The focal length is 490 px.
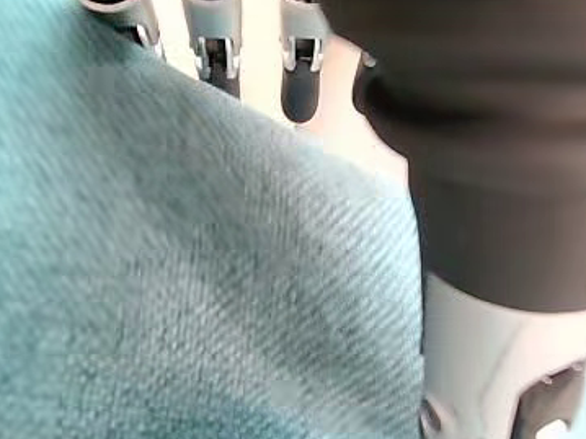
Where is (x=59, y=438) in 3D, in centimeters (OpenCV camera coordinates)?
(-5.0, 4.7, 10.3)

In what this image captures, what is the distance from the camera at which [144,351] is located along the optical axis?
0.110 meters

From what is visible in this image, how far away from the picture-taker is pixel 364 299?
11.3cm

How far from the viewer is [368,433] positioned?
0.108 m

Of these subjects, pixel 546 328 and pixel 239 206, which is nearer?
pixel 546 328

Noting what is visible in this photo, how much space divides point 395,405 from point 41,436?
0.252 ft

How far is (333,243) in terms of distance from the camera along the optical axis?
0.115m

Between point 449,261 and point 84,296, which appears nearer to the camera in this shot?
point 449,261

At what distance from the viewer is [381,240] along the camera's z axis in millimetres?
115

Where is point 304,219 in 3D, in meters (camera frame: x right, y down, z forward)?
(0.003, 0.000, 0.116)

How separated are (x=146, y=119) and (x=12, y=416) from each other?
0.074m

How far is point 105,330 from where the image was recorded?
0.110m

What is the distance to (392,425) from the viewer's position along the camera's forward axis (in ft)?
0.356

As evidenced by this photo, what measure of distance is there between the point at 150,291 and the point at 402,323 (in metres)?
0.058

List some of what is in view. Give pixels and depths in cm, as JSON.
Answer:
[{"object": "teal cushion", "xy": [110, 371], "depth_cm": 10.8}]

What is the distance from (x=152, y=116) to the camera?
0.123m
